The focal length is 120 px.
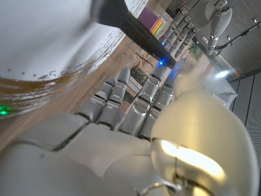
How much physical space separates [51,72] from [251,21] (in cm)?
226.0

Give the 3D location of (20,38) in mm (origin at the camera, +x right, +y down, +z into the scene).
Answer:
(-59, -29, 68)

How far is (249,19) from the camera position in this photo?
1.488 metres

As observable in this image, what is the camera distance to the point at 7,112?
7.7cm

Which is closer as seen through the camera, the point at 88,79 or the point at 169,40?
the point at 88,79

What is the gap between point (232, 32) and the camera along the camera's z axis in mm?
1673

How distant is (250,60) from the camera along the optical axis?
1777mm

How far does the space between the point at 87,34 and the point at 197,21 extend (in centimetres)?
35.8

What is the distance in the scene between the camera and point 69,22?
91 millimetres

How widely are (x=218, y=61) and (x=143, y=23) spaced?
231.2cm

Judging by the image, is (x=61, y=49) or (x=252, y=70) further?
(x=252, y=70)

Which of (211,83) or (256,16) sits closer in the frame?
(211,83)

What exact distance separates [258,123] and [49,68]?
207.9cm

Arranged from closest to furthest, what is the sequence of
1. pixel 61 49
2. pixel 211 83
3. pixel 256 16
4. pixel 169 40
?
pixel 61 49 → pixel 169 40 → pixel 211 83 → pixel 256 16

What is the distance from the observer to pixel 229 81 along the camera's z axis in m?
2.158

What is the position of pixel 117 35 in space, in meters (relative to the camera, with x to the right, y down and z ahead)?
(-0.021, -0.090, 0.195)

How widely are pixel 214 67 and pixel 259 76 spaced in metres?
1.425

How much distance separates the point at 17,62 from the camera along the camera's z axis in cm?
7.4

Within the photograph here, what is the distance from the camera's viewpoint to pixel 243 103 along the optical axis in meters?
1.715

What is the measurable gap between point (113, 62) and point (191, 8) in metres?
0.257

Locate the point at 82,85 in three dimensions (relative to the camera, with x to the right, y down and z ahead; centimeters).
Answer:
(-9.3, -2.2, 24.3)

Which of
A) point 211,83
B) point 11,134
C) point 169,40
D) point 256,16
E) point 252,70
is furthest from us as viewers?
point 252,70

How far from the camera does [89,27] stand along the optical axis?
0.117m
